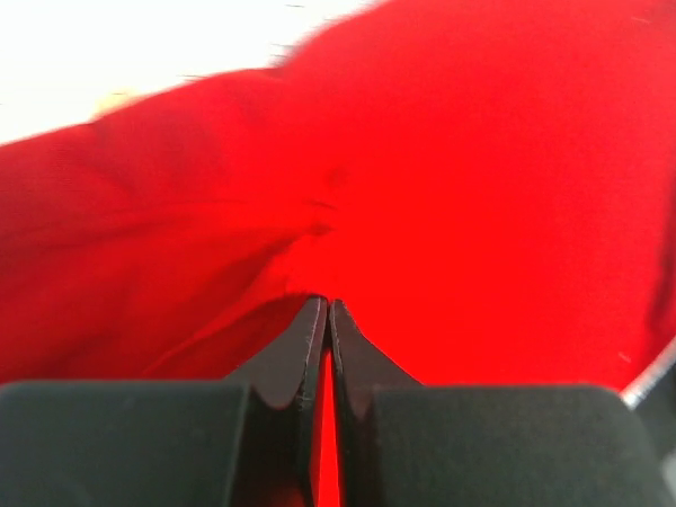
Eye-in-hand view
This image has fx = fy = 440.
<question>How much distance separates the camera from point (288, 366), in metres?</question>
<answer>0.086 metres</answer>
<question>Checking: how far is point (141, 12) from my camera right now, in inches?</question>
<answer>6.2 inches</answer>
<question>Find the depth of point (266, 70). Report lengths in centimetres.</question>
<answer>17.2 centimetres</answer>
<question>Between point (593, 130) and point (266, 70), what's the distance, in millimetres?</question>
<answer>240 millimetres</answer>
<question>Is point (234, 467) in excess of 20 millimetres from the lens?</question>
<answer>yes</answer>
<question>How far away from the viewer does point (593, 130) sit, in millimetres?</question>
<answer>302 millimetres</answer>
